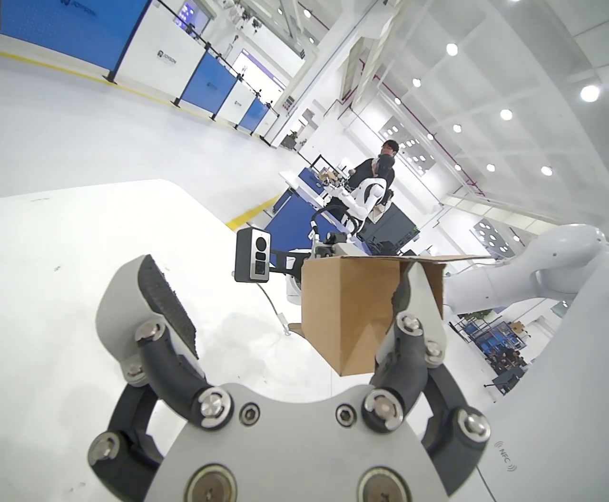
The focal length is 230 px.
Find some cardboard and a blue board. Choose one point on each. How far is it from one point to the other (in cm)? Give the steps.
Cardboard: pixel (348, 313), depth: about 15.4 cm
Blue board: pixel (212, 82), depth: about 374.2 cm
Difference in the image plane: about 335.1 cm
Depth difference = 374.2 - 15.4 = 358.8 cm
Distance = sqrt(difference in the image plane^2 + depth difference^2) = sqrt(335.1^2 + 358.8^2) = 490.9 cm
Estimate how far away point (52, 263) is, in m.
0.29
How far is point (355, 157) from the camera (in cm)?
671.0
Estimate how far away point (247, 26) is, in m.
5.05
